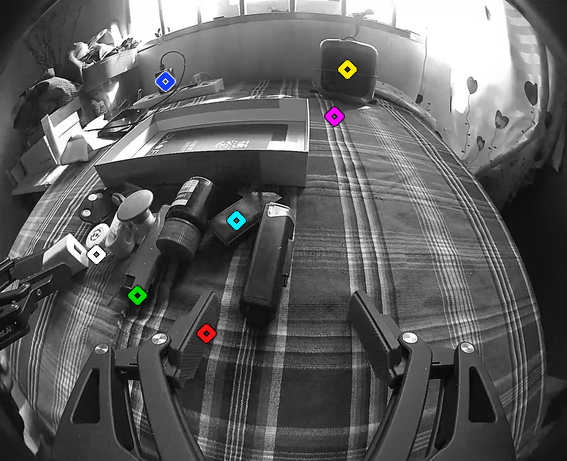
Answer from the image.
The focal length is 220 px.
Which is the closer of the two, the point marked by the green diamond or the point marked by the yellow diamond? The point marked by the green diamond
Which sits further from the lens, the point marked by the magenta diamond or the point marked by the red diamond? The point marked by the magenta diamond
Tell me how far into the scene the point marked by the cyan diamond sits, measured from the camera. Roughly 14.2 centimeters
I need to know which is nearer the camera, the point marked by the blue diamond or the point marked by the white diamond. The point marked by the white diamond
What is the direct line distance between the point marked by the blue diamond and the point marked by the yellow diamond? Roughly 44.3 centimeters
